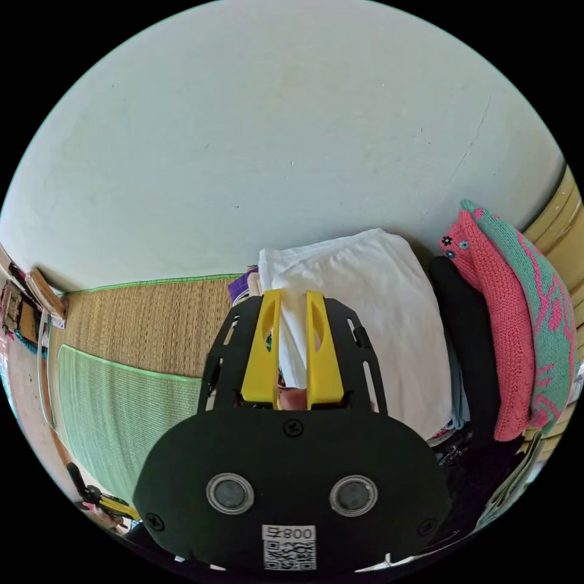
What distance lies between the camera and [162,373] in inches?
15.14

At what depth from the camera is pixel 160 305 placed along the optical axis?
462mm

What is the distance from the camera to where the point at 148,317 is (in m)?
0.447

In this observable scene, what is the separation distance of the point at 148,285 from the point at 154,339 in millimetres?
207

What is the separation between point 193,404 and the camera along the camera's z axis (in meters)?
0.363

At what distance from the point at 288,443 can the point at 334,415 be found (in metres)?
0.018

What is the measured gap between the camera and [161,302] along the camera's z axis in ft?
1.528

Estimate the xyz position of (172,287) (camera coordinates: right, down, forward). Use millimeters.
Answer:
(-393, -28, 485)

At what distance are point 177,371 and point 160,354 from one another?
0.080 metres

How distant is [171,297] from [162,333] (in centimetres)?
11.7

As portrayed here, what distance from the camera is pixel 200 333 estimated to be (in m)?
0.438

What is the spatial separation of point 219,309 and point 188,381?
0.736 ft

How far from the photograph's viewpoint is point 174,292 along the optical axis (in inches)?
18.85

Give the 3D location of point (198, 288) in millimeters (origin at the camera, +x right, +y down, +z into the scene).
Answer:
(-288, -23, 487)

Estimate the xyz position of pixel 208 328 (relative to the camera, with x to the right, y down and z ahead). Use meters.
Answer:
(-0.231, 0.093, 0.444)

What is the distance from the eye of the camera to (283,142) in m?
0.193

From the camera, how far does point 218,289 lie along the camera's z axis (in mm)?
487
